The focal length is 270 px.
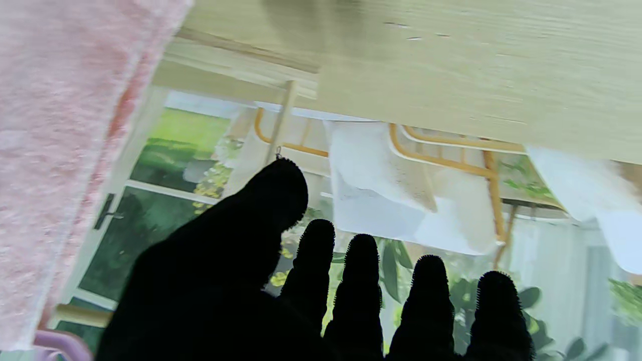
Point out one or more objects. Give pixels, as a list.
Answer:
- towel [65, 126]

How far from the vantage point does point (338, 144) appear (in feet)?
1.794

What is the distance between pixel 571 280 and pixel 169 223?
28.05 inches

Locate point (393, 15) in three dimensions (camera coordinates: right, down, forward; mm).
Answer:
(60, -152, 249)

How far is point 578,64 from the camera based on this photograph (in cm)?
24.7

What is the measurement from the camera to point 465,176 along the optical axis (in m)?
0.497

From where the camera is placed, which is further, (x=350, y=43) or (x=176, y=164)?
(x=176, y=164)

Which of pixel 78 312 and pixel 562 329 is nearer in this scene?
pixel 78 312

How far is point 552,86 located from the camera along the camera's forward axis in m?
0.284

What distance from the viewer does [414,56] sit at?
29.6 centimetres

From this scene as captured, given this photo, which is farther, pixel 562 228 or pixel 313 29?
pixel 562 228

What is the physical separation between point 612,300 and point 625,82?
0.357 m

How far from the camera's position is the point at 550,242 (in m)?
0.445

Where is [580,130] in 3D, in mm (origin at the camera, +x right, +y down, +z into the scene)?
(320, -65, 343)

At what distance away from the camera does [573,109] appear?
1.013ft

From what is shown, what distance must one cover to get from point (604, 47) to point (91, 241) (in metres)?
0.804

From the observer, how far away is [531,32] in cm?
23.0

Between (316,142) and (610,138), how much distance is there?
0.452 metres
